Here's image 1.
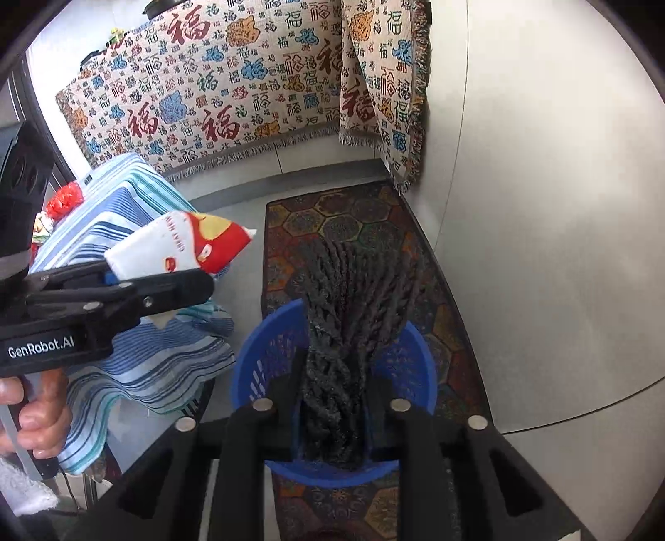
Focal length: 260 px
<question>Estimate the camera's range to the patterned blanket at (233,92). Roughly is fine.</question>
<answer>55 centimeters</answer>
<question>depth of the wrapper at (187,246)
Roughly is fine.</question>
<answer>17 centimeters</answer>
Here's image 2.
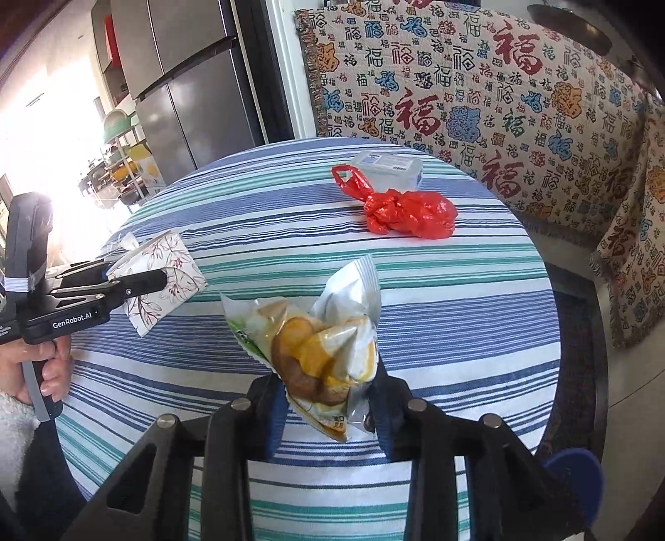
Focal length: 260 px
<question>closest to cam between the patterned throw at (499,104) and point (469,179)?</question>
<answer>point (469,179)</answer>
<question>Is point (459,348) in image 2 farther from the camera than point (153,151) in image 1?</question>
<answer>no</answer>
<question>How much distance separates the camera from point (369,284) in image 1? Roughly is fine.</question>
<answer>13 centimeters</answer>
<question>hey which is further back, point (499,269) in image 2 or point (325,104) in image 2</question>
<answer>point (325,104) in image 2</answer>
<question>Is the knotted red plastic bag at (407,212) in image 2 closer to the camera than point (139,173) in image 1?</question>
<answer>yes</answer>
